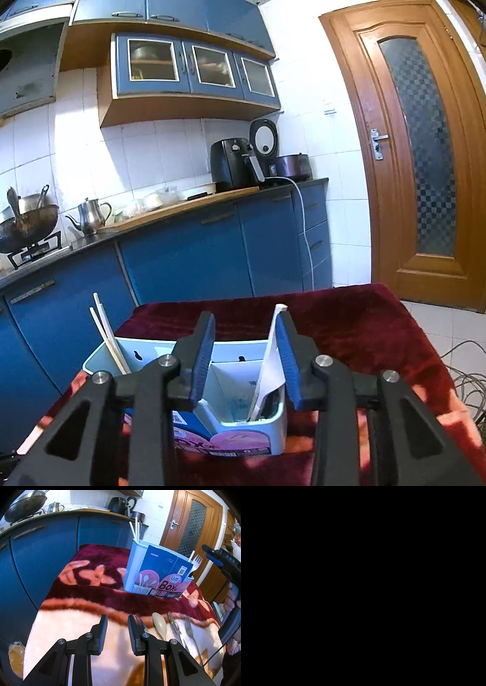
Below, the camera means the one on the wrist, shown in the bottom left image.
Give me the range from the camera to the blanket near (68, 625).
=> Depth: 5.2 in.
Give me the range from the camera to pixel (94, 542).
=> Depth: 22.8 in.
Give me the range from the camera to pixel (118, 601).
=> Depth: 7.4 in.
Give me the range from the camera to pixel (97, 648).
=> Depth: 2.6 in.
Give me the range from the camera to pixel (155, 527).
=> Depth: 43.1 in.
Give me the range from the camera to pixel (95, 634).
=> Depth: 3.1 in.
